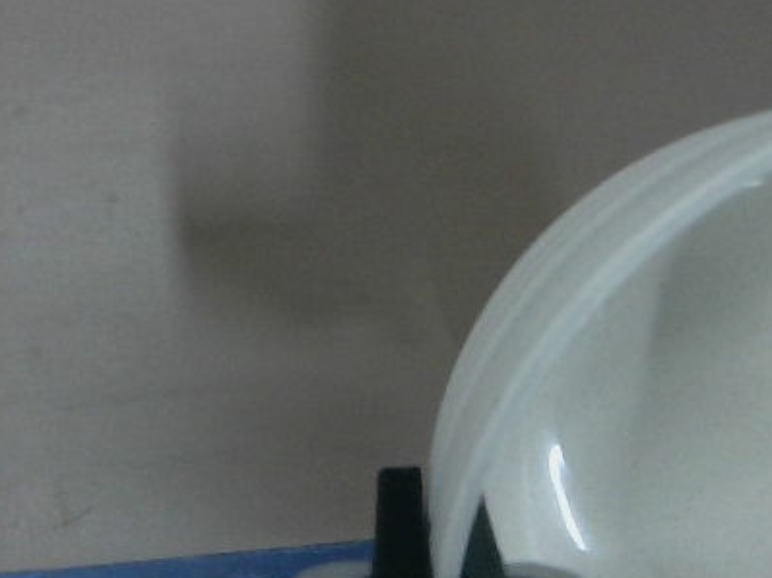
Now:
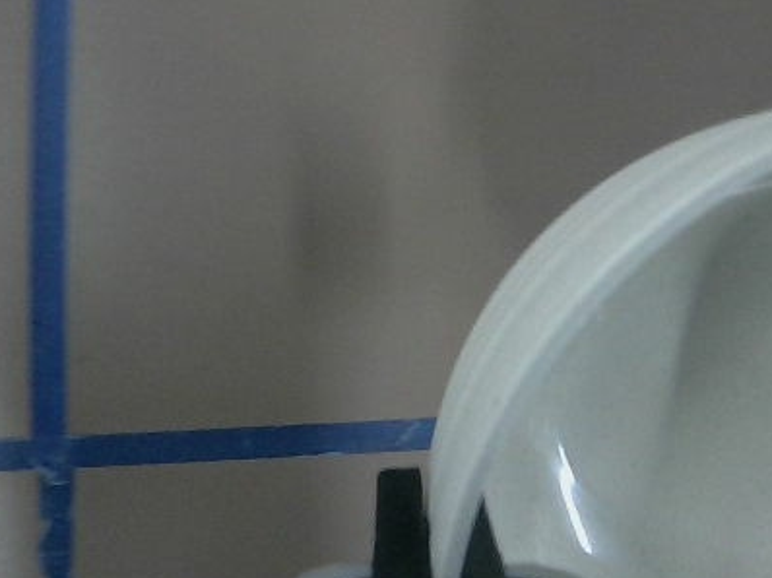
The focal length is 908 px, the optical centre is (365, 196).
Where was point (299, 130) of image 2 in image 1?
out of view
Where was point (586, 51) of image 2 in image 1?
out of view
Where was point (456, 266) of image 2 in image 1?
out of view
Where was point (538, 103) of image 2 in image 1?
out of view
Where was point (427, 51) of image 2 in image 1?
out of view
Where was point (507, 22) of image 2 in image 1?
out of view
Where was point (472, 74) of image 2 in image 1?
out of view
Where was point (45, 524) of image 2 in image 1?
out of view
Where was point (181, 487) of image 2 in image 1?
out of view
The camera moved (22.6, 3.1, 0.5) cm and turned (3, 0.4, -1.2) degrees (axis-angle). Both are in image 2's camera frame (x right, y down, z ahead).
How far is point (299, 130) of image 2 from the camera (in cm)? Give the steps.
Match in image 1: out of view, so can't triangulate
Depth ~ 26.4 cm
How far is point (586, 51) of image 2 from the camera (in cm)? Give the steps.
Match in image 1: out of view, so can't triangulate
Depth ~ 27.2 cm
